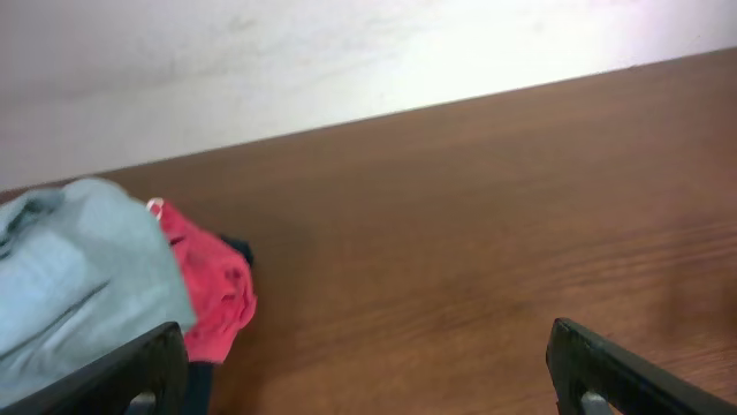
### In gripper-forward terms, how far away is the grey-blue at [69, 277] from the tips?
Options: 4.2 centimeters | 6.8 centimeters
6.8 centimeters

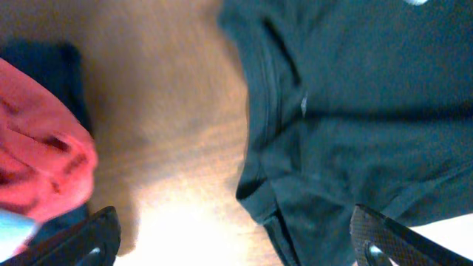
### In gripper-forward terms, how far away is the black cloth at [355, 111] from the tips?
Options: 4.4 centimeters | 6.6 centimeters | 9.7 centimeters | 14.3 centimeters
9.7 centimeters

